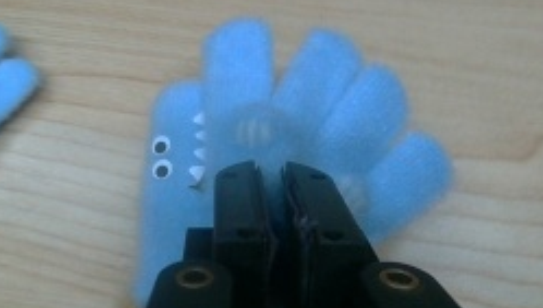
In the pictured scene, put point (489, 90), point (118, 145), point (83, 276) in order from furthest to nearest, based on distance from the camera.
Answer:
point (489, 90)
point (118, 145)
point (83, 276)

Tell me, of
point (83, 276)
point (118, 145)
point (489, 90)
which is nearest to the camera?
point (83, 276)

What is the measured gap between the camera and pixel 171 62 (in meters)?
0.18

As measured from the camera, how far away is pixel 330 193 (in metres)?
0.09

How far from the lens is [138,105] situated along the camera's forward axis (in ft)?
0.57

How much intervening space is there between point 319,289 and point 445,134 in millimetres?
114

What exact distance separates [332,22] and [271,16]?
0.03m

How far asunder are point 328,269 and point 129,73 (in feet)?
0.43

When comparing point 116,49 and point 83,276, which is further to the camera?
point 116,49

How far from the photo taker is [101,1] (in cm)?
19.9

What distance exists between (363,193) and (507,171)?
0.199 ft

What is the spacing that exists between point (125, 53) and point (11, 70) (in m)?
0.04

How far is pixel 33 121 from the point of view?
0.17 metres

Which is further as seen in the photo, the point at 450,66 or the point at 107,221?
the point at 450,66

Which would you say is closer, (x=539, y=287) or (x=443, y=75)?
(x=539, y=287)

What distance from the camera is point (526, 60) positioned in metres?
0.19

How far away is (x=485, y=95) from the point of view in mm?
184

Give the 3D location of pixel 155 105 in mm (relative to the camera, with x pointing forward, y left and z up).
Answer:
(170, 42, 17)

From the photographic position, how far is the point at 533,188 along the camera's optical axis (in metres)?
0.17

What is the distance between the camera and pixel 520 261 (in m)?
0.15

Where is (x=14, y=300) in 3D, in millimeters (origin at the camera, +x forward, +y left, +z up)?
(135, 78, -45)

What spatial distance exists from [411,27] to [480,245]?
0.09m

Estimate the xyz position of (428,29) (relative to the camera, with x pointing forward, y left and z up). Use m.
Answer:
(0.199, -0.062, 0.049)
